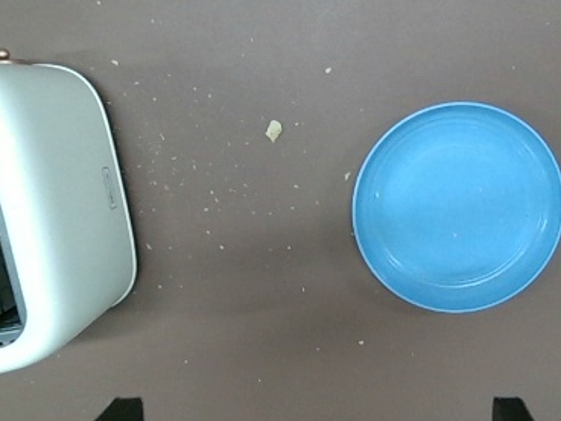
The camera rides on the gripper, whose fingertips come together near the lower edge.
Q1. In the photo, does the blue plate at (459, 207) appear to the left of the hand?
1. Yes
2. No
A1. 2.

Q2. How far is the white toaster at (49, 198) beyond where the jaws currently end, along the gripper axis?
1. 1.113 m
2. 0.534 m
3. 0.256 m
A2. 3.

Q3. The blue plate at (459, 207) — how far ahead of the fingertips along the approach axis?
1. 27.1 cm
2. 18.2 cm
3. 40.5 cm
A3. 3.

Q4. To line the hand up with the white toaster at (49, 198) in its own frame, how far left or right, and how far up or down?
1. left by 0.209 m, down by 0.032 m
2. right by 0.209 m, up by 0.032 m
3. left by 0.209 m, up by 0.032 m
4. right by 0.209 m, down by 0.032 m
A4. 3.

